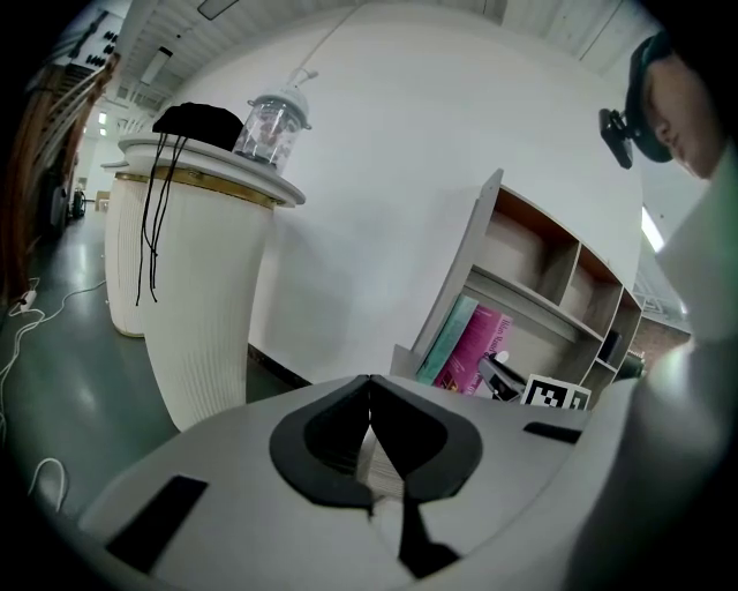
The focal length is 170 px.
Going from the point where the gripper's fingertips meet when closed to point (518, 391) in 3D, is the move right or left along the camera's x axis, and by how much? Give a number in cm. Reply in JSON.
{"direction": "right", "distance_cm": 20.8}

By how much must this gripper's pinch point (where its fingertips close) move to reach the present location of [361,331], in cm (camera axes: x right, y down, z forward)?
(-3.0, 8.7, 50.3)

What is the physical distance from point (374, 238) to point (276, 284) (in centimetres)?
43.7

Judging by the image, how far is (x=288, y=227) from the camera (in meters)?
0.619

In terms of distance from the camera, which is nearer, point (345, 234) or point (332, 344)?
point (345, 234)

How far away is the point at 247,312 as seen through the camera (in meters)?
0.365

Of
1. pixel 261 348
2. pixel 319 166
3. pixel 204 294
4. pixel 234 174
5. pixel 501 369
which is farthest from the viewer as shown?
pixel 261 348

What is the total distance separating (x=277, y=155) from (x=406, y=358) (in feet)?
1.899

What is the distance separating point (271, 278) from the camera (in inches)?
26.32

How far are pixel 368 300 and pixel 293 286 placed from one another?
302 mm

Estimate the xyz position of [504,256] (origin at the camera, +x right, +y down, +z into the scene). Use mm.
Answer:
(436, -115, 466)

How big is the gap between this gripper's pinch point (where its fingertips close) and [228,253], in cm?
31.4

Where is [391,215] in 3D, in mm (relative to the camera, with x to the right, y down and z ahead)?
(77, -251, 533)

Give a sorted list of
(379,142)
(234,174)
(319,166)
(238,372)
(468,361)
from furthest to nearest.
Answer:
1. (319,166)
2. (379,142)
3. (238,372)
4. (468,361)
5. (234,174)

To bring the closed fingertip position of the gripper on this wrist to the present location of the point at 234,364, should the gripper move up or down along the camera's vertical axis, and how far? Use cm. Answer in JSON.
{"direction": "down", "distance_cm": 12.8}

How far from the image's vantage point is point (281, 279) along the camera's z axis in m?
0.657

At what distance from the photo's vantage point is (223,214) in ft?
0.700

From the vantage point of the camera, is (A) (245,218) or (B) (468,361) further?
(B) (468,361)

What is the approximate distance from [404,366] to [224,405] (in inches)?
20.89

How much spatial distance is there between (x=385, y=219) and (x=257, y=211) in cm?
38.3

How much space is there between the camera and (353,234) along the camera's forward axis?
22.42 inches

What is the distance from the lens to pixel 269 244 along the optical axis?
2.130 ft

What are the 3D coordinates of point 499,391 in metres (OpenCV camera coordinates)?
(0.214, 0.160, 0.219)

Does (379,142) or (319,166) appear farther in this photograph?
(319,166)

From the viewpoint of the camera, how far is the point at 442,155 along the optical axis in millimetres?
463

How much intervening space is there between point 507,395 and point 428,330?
12.14 inches

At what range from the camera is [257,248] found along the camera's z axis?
0.323 metres
